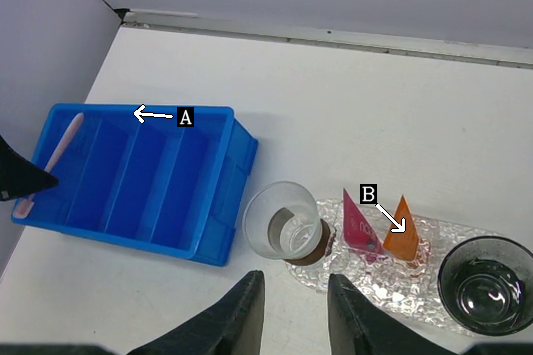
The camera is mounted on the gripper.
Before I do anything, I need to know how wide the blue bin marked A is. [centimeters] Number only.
19.4
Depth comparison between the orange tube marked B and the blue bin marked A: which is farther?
blue bin
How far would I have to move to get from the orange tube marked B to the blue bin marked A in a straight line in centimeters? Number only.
42.6
